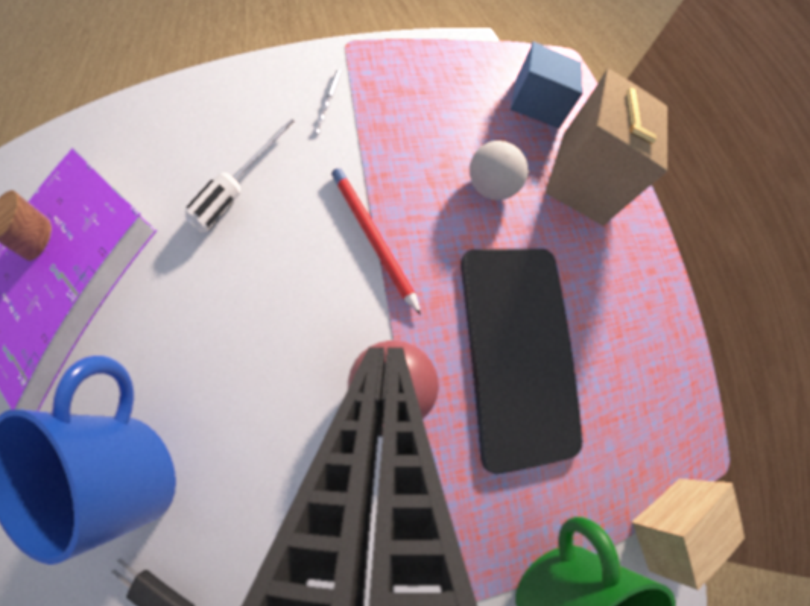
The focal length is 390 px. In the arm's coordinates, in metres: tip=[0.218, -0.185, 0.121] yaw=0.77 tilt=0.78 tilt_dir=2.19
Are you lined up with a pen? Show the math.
Pen: at (376, 239)
Where the gripper would land if lowered straight down: (379, 377)
Error right in the image ≈ -0.002 m
Error up in the image ≈ 0.091 m
Image right, in the arm's axes = (cos(yaw), sin(yaw)) = (cos(0.77), sin(0.77)) = (0.718, 0.696)
Image up, in the arm's axes = (-sin(yaw), cos(yaw)) = (-0.696, 0.718)
Move = error right × image right + error up × image up = -0.002 × (0.718, 0.696) + 0.091 × (-0.696, 0.718) = (-0.065, 0.064) m
Goal = tip + move = (0.218, -0.185) + (-0.065, 0.064) = (0.153, -0.121) m
Length of the move = √((-0.065)² + 0.064²) = 0.091 m
Lined up (within 0.02 m)? 0.091 ≥ 0.02, so no
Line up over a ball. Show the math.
Ball: at (497, 170)
Where the gripper would land if lowered straight down: (379, 377)
Error right in the image ≈ 0.076 m
Error up in the image ≈ 0.133 m
Image right, in the arm's axes = (cos(yaw), sin(yaw)) = (cos(0.77), sin(0.77)) = (0.718, 0.696)
Image up, in the arm's axes = (-sin(yaw), cos(yaw)) = (-0.696, 0.718)
Move = error right × image right + error up × image up = 0.076 × (0.718, 0.696) + 0.133 × (-0.696, 0.718) = (-0.038, 0.148) m
Goal = tip + move = (0.218, -0.185) + (-0.038, 0.148) = (0.180, -0.037) m
Length of the move = √((-0.038)² + 0.148²) = 0.153 m
Lined up to begin with (within 0.02 m)? 0.153 ≥ 0.02, so no
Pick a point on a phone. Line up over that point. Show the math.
Phone: at (520, 359)
Where the gripper would land if lowered straight down: (379, 377)
Error right in the image ≈ 0.091 m
Error up in the image ≈ 0.013 m
Image right, in the arm's axes = (cos(yaw), sin(yaw)) = (cos(0.77), sin(0.77)) = (0.718, 0.696)
Image up, in the arm's axes = (-sin(yaw), cos(yaw)) = (-0.696, 0.718)
Move = error right × image right + error up × image up = 0.091 × (0.718, 0.696) + 0.013 × (-0.696, 0.718) = (0.056, 0.073) m
Goal = tip + move = (0.218, -0.185) + (0.056, 0.073) = (0.274, -0.112) m
Length of the move = √(0.056² + 0.073²) = 0.092 m
Lined up to begin with (within 0.02 m)? 0.092 ≥ 0.02, so no
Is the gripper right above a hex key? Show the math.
Hex key: at (634, 119)
Where the gripper would land if lowered straight down: (379, 377)
Error right in the image ≈ 0.160 m
Error up in the image ≈ 0.154 m
Image right, in the arm's axes = (cos(yaw), sin(yaw)) = (cos(0.77), sin(0.77)) = (0.718, 0.696)
Image up, in the arm's axes = (-sin(yaw), cos(yaw)) = (-0.696, 0.718)
Move = error right × image right + error up × image up = 0.160 × (0.718, 0.696) + 0.154 × (-0.696, 0.718) = (0.008, 0.222) m
Goal = tip + move = (0.218, -0.185) + (0.008, 0.222) = (0.226, 0.037) m
Length of the move = √(0.008² + 0.222²) = 0.222 m
Lined up (within 0.02 m)? 0.222 ≥ 0.02, so no
